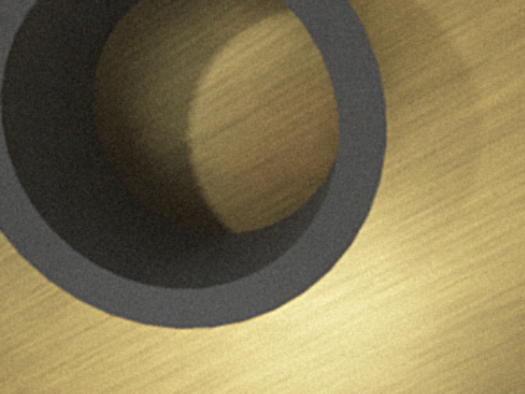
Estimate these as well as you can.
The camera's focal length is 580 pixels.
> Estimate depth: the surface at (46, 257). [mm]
148 millimeters.
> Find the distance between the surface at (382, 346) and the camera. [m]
0.192 meters.
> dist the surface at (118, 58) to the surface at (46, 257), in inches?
2.6 inches.
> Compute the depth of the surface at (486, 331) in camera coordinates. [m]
0.185 meters.
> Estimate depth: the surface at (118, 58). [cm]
18.4 centimeters.
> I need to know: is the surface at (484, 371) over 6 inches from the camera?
Yes.
